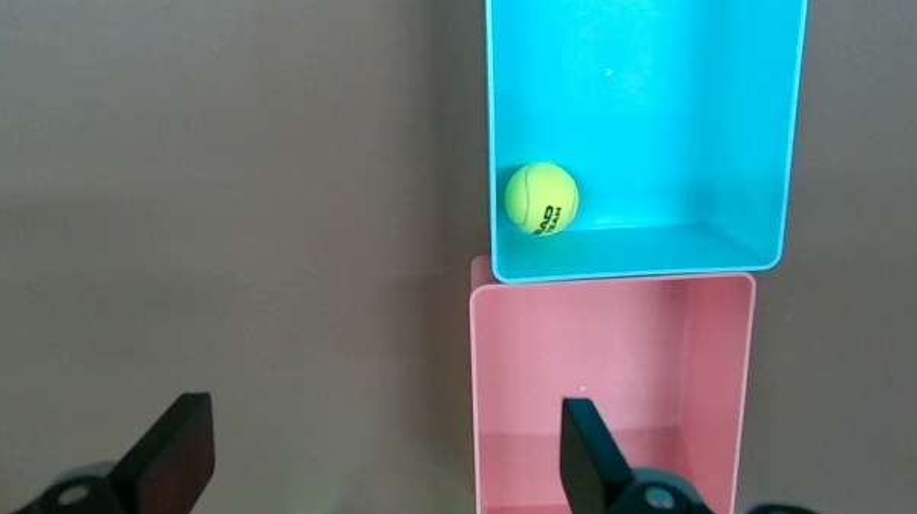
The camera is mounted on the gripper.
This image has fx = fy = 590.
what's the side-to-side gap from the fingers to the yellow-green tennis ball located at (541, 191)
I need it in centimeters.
right by 11.0
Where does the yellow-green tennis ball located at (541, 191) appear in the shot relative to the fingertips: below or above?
above
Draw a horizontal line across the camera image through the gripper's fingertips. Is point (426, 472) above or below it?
below
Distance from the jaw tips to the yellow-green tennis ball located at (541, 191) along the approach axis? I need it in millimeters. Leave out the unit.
355
